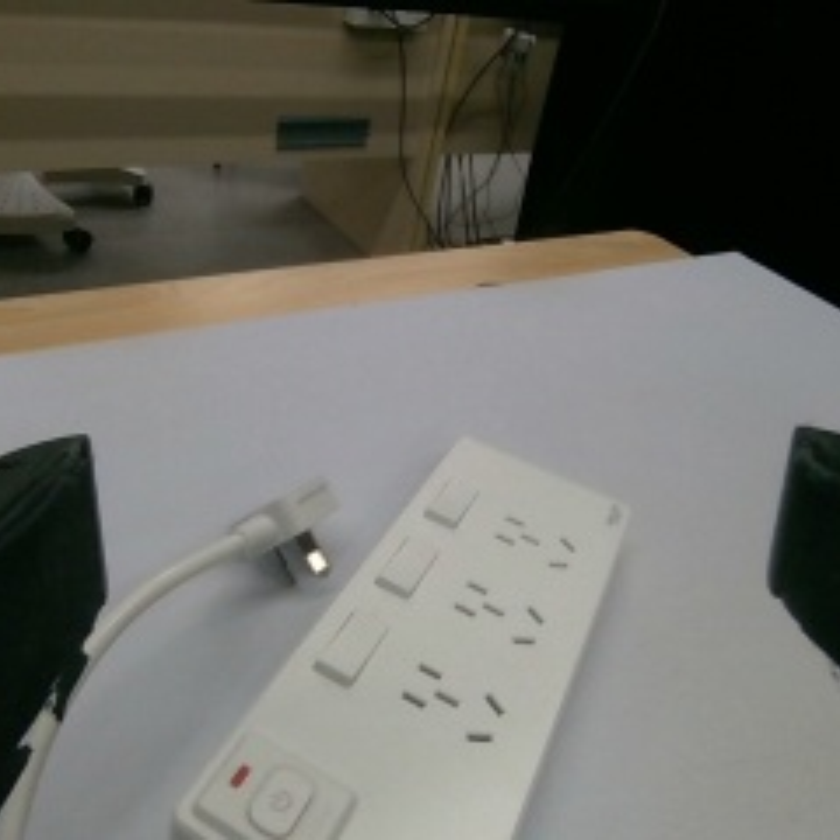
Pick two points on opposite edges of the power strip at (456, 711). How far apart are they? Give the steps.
Physical span ≈ 8.3 cm
Opposite edges: (327, 614), (533, 770)
Span in the image = √((533 - 327)² + (770 - 614)²) = 258 px
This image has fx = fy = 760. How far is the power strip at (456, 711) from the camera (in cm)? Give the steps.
Distance = focal length · physical span / span in the image = 760 · 8.3 / 258 = 24.4 cm
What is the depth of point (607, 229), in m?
1.472
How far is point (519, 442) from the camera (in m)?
0.405
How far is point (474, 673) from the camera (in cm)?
25.6
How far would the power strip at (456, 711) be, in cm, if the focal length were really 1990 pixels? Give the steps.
Distance = focal length · physical span / span in the image = 1990 · 8.3 / 258 = 64.0 cm
